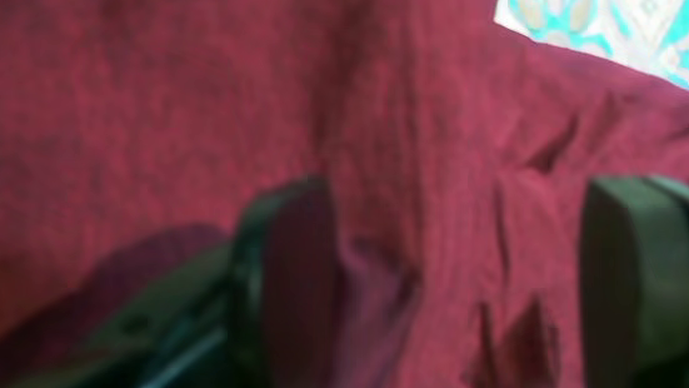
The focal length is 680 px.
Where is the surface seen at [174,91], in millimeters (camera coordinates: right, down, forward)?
(-38, -23, 174)

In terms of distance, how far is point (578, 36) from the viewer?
0.884 feet

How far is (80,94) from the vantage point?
16.6 cm

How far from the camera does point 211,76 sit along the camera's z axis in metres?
0.18

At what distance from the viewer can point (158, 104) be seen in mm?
173

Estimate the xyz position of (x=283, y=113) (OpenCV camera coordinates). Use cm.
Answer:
(-1.4, -2.0, 18.3)

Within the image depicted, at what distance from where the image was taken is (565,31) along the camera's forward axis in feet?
0.87

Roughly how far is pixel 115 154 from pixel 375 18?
0.07 meters

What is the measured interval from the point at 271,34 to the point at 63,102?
50 mm

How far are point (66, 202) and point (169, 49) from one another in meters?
0.04

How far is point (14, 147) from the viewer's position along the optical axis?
0.16m

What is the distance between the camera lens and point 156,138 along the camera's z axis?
17.3cm

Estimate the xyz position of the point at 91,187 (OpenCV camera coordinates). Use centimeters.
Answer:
(-5.4, -0.1, 16.4)

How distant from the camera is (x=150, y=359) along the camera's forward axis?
0.08 m

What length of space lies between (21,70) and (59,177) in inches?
0.90

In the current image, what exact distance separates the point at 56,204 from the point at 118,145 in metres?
0.02

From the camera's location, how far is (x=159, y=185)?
17.1cm

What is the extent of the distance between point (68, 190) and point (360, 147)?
0.222 ft
